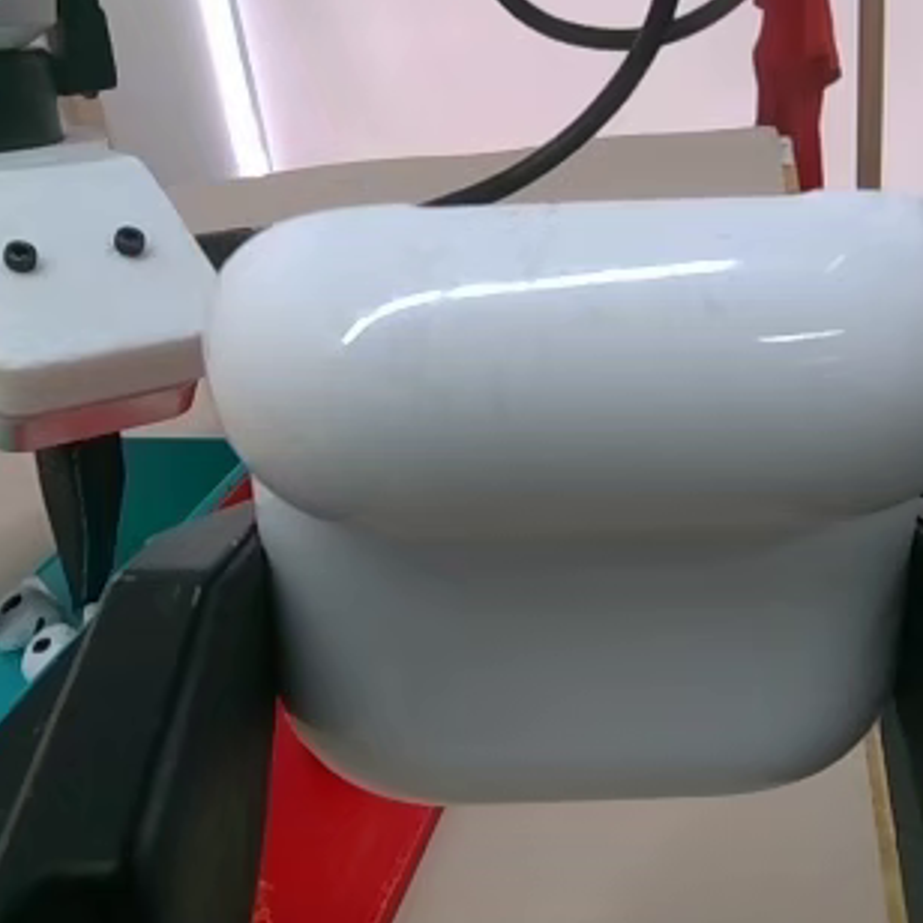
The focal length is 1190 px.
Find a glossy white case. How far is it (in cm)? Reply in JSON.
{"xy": [615, 504], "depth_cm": 7.6}
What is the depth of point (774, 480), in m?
0.075
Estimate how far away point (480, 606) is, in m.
0.085
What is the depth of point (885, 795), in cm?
21.5
